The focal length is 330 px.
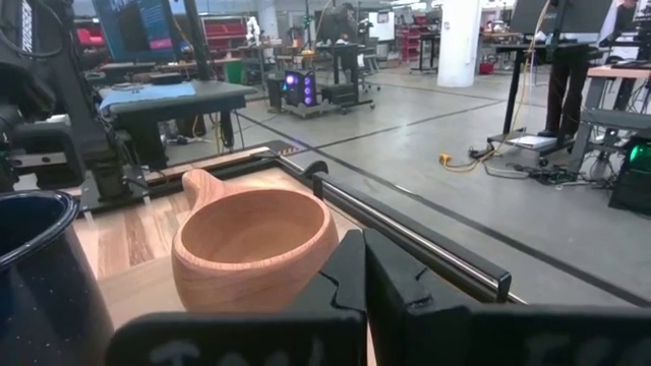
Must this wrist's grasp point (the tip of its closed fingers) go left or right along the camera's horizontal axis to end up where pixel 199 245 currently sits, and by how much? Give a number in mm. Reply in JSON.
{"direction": "left", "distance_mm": 84}

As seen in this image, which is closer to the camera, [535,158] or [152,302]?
[152,302]

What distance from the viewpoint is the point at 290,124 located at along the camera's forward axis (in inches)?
163.58

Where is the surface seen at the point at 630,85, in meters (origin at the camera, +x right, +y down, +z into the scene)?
(2.043, -0.661, 2.189)

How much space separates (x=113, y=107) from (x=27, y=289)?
961 millimetres

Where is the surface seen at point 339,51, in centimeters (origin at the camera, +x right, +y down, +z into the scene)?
(16.7, -173.8, 429.5)

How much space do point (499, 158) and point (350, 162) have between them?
1315 mm

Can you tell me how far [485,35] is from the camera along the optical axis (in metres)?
4.924

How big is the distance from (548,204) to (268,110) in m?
3.880

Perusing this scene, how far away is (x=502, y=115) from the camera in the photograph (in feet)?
12.793

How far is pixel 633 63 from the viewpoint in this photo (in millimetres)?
2169

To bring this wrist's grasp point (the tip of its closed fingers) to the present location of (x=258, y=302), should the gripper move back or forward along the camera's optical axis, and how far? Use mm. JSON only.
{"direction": "forward", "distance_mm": 42}

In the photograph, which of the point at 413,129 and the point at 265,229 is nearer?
the point at 265,229

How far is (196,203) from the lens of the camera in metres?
0.209

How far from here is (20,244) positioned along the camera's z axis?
188 mm

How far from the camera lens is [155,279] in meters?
0.241

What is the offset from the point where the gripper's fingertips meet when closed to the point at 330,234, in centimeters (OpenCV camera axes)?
(-0.9, 0.8, 6.7)

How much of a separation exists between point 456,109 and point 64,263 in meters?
4.627

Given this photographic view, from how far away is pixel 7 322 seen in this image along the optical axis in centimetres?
13.1

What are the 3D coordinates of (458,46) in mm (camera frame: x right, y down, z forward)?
(1969, -2061, 4883)

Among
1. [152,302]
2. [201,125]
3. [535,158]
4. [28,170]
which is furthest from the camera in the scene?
[201,125]

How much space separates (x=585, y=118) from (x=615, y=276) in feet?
4.171

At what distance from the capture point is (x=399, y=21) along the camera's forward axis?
5404 millimetres

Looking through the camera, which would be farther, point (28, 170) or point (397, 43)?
point (397, 43)

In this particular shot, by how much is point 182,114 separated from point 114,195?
16.24 inches

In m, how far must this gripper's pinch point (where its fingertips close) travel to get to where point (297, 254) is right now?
0.055

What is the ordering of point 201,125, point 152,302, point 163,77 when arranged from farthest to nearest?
point 201,125 > point 163,77 > point 152,302
